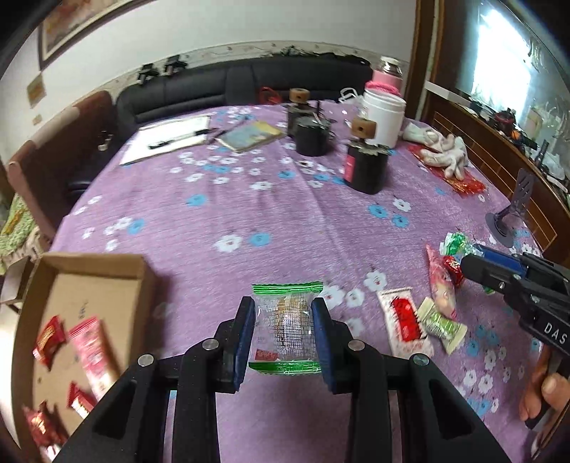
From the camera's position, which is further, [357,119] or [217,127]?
[217,127]

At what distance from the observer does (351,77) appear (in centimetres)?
105.1

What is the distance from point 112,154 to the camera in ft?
3.035

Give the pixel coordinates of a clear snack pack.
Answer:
(286, 328)

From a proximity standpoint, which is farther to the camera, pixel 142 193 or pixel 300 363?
pixel 142 193

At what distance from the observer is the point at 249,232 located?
0.226m

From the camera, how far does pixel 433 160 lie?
0.316 m

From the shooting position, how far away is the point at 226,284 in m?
0.191

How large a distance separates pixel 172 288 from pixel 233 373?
14.7 centimetres

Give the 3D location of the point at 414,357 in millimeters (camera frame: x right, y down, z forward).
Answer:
(51, 43, 64)

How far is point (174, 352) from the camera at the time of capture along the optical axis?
0.149 meters

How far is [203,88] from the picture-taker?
98.2cm

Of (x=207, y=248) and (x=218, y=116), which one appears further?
(x=218, y=116)

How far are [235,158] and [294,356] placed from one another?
12.17 inches

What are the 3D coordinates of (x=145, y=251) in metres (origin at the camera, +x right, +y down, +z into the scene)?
(-0.151, 0.006, 0.210)

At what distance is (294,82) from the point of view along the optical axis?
106.0 centimetres

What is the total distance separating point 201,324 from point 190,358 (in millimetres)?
109

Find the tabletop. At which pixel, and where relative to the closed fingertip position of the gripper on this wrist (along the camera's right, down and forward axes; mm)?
(249, 214), offset (-36, -70, 112)

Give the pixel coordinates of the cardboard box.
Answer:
(89, 271)
